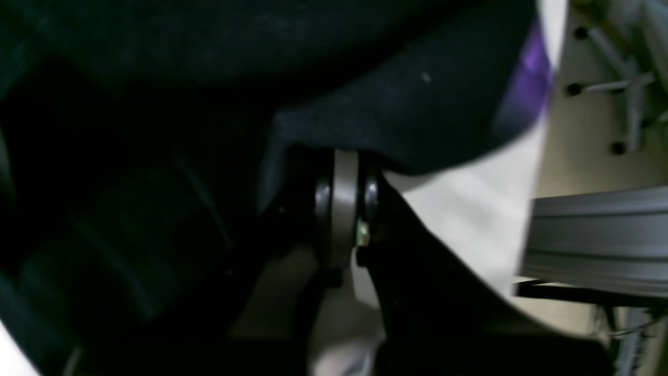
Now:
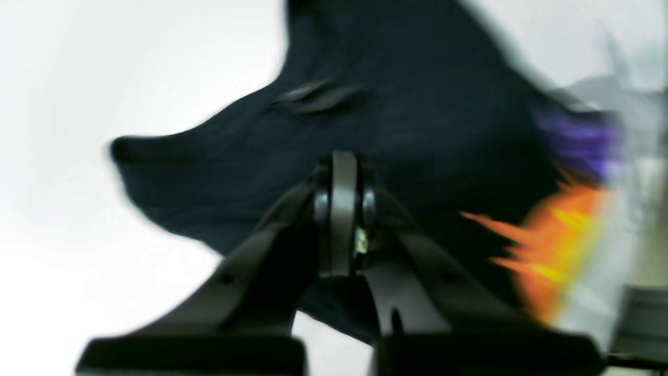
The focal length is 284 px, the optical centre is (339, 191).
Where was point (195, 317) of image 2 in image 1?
on the gripper
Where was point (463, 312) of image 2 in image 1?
on the gripper
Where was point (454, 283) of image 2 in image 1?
on the gripper
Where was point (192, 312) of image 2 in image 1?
on the gripper
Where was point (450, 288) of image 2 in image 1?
on the gripper
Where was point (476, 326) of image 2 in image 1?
on the gripper
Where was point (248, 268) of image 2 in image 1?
on the gripper
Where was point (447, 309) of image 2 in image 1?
on the gripper
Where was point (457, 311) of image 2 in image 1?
on the gripper
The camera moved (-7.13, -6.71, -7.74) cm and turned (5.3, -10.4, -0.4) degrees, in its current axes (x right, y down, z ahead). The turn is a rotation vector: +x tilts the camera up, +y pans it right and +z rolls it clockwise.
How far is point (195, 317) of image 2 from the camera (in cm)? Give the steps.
Match in image 1: it moves with the camera, so can't triangulate
Estimated depth ≈ 5.3 cm
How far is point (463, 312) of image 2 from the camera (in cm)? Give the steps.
Match in image 1: it moves with the camera, so can't triangulate
Estimated depth ≈ 5.5 cm
